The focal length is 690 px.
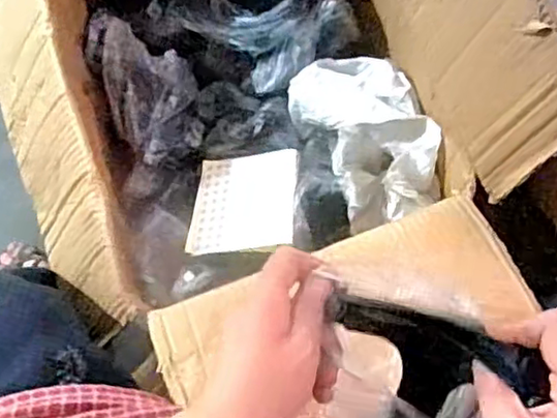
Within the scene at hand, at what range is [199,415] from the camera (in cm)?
39.8

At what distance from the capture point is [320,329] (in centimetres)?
42.8

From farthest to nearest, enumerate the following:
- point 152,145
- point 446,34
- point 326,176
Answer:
point 152,145
point 326,176
point 446,34

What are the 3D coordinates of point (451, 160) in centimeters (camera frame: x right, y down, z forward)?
(18.5, -5.2, 73.5)

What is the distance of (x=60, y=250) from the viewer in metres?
0.762

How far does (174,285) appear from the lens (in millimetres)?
743

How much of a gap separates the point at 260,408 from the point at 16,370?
24.0 centimetres

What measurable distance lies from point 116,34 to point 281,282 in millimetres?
534

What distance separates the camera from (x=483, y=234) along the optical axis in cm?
64.0

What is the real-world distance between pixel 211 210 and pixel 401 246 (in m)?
0.229

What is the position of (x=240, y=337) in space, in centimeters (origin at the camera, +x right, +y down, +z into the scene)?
(-2.3, 7.7, 41.5)

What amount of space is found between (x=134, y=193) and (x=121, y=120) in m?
0.097

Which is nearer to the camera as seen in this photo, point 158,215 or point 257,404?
point 257,404

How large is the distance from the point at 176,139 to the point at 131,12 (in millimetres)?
168

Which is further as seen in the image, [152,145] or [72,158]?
[152,145]

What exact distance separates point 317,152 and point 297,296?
437 mm

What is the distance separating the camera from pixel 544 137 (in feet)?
1.917

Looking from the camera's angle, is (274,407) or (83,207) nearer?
(274,407)

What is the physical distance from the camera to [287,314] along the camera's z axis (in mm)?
419

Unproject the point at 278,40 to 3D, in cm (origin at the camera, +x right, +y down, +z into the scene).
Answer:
(0.0, -21.0, 86.4)

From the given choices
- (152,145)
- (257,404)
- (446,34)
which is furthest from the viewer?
(152,145)

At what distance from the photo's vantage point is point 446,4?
2.202ft

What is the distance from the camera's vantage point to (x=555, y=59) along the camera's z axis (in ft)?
1.819
